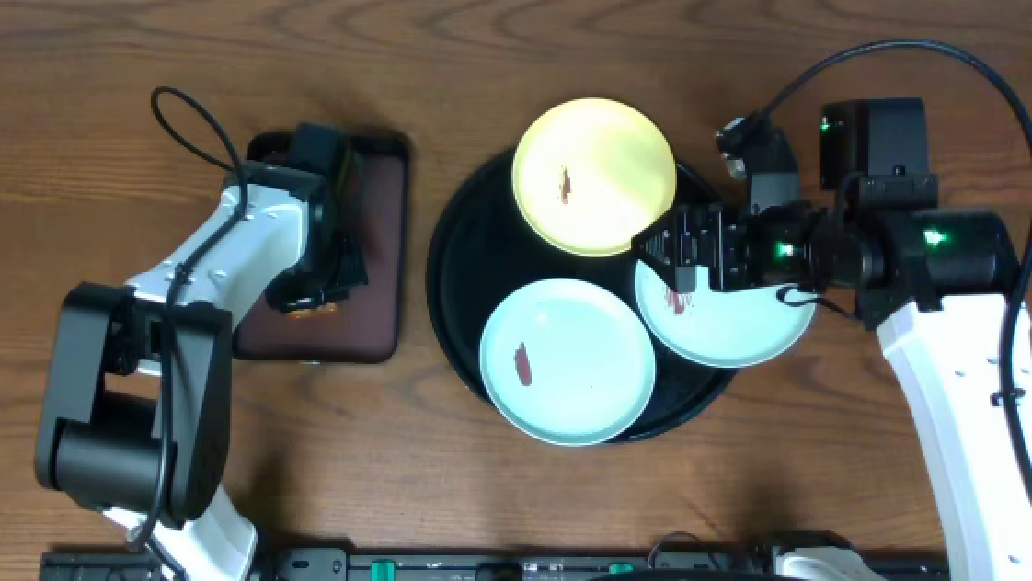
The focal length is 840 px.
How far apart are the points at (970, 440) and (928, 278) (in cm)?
8.9
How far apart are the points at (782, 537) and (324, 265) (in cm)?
46.2
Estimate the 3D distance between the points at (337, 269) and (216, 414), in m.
0.33
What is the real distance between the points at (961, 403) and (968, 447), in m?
0.02
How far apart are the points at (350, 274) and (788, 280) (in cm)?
40.4
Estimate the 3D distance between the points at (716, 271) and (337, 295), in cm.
37.8
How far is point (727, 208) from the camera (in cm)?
62.1
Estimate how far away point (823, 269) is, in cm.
57.6
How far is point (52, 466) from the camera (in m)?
0.47
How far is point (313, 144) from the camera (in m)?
0.74
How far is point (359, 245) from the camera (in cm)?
83.7
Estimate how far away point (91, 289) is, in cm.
48.5
